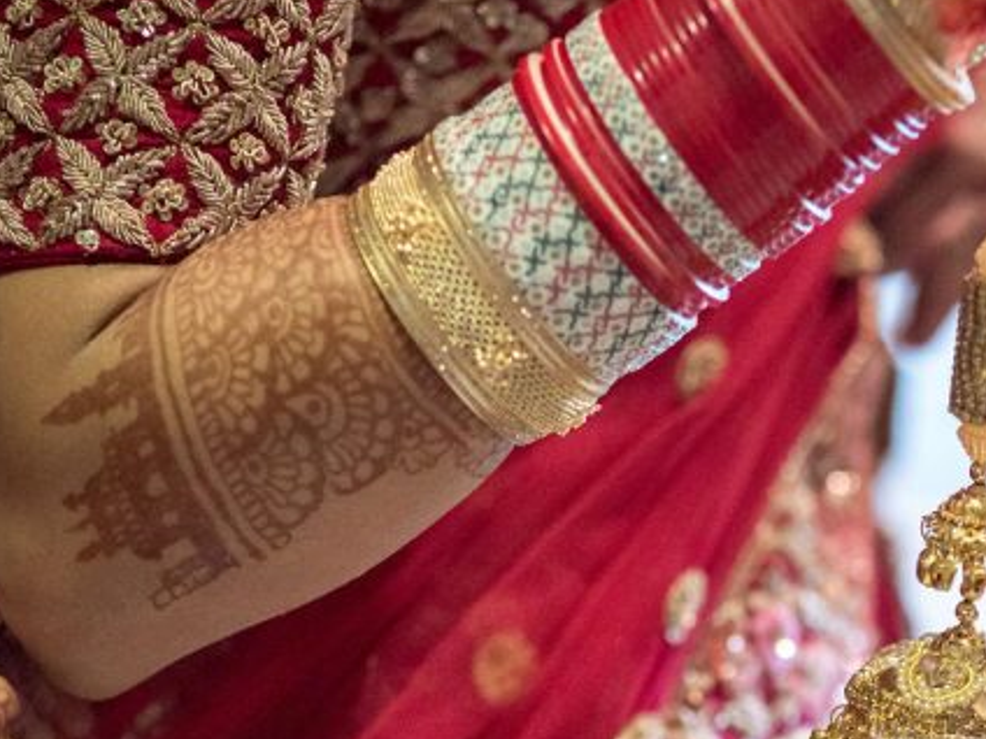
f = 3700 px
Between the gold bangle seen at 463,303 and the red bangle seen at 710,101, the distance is 0.070 m.
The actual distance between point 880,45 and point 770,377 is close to 0.210 m.
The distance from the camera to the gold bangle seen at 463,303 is 0.816 m.
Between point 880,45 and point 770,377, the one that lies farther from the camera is point 770,377.
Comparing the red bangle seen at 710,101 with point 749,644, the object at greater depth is point 749,644.
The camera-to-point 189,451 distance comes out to 0.824 m.
